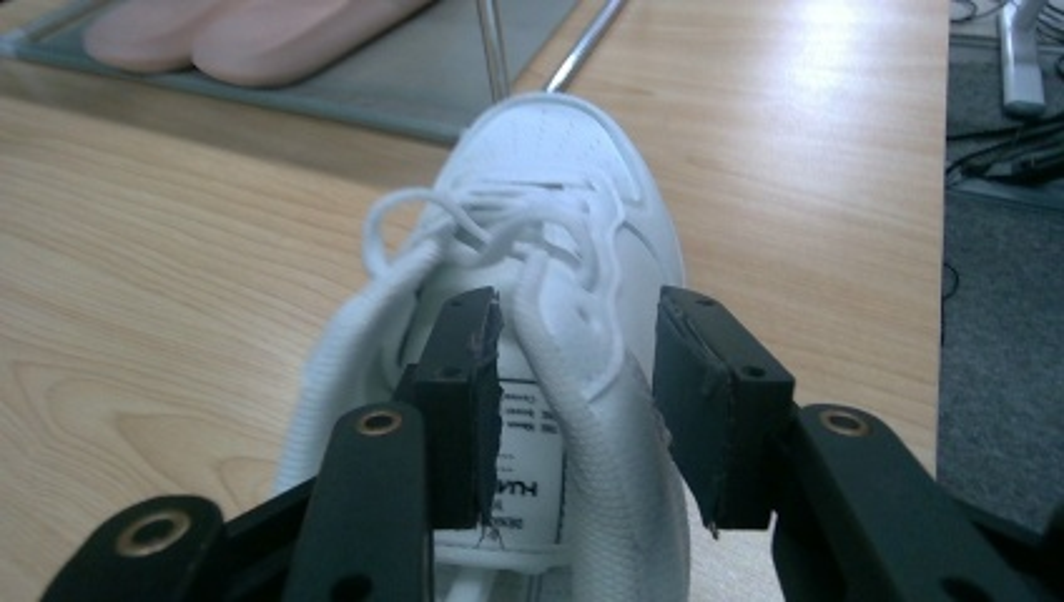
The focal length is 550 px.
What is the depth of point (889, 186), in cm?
25.9
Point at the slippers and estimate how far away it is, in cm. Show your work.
Pixel: (237, 31)
Endpoints: (84, 42), (365, 42)
Size in pixels = 365 - 84 = 281 px
Actual size ≈ 19.6 cm
Depth = focal length × actual size / size in pixels = 550 × 19.6 / 281 = 38.4 cm
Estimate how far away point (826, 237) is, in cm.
24.4
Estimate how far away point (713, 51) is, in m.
0.345
